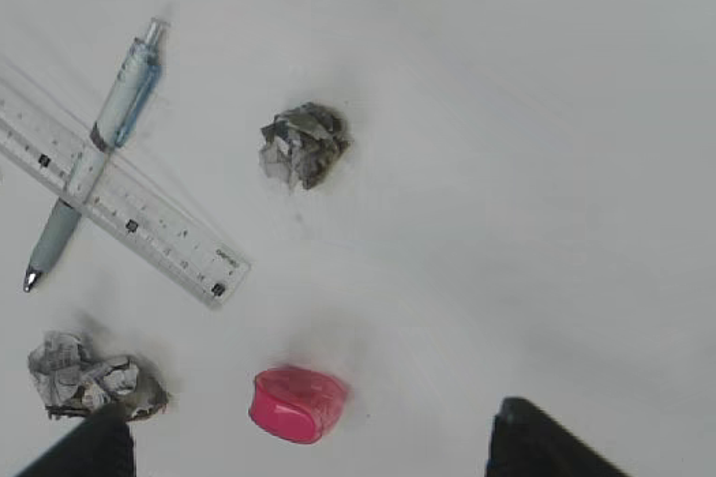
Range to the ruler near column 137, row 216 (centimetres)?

31.2 cm

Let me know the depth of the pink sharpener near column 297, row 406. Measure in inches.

11.0 in

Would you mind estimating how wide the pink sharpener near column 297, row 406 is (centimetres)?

3.9 cm

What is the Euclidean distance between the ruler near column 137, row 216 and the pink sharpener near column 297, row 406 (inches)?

4.6 in

